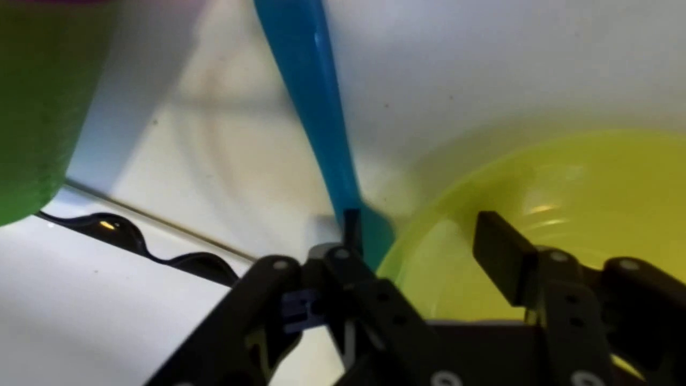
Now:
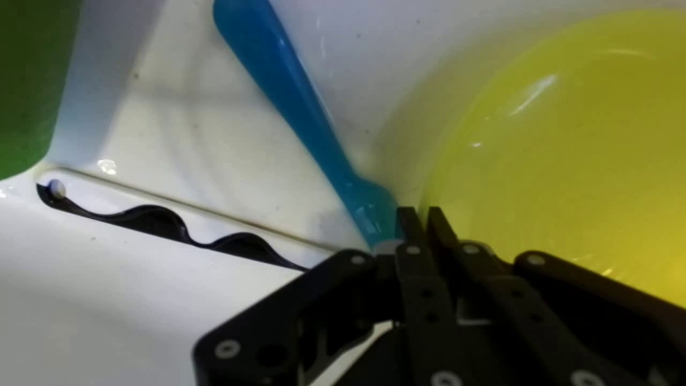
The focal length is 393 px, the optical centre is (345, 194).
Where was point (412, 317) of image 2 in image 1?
on the gripper
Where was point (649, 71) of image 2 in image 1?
out of view
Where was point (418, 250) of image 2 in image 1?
on the gripper
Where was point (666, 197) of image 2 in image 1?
out of view
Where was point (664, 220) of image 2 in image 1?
out of view
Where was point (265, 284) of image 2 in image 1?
hidden
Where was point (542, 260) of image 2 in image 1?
on the gripper
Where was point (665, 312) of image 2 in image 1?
on the gripper
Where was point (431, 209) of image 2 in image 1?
on the gripper
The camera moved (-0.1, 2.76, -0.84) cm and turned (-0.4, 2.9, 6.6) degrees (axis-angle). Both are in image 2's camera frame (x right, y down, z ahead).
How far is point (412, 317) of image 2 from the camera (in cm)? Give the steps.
Match in image 1: it moves with the camera, so can't triangulate
Depth ≈ 8.8 cm
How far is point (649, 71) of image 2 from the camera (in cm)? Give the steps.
Match in image 1: out of view, so can't triangulate
Depth ≈ 16.0 cm
